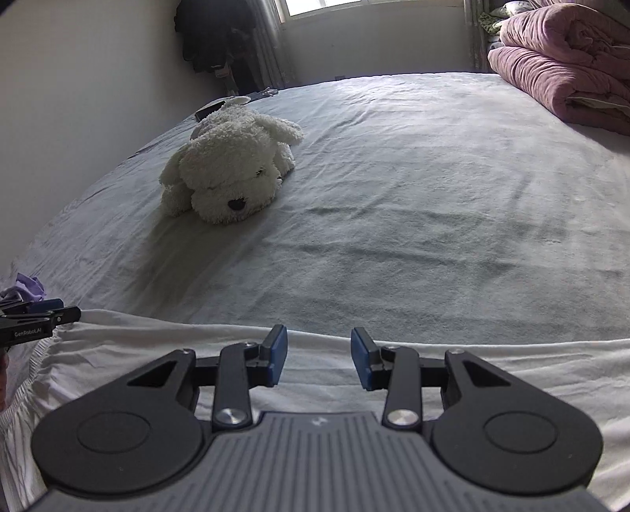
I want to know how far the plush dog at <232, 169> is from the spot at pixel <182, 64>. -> 89.4 inches
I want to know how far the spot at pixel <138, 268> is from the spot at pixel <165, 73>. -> 84.4 inches
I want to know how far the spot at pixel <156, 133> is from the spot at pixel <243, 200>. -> 76.3 inches
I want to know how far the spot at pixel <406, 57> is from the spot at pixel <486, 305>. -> 88.1 inches
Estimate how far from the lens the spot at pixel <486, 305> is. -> 7.1 inches
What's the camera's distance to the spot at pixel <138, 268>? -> 12.7 inches
